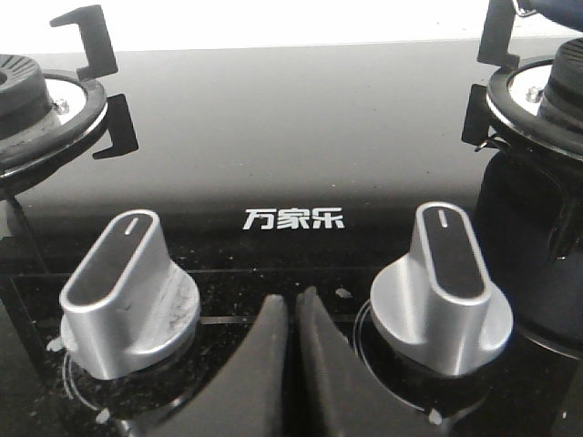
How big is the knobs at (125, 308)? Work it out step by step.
True span ~ 4.3 cm
Endpoints: (91, 246), (156, 363)
Apparent span = sqrt((156 - 91)**2 + (363 - 246)**2) = 134 px
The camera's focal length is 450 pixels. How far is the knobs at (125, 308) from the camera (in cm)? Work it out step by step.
Depth = focal length * true span / apparent span = 450 * 4.3 / 134 = 14.4 cm
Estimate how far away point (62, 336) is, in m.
0.141
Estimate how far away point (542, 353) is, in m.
0.155
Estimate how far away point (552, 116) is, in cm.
26.2
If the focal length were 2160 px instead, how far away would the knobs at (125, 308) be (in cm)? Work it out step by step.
Depth = focal length * true span / apparent span = 2160 * 4.3 / 134 = 69.3 cm
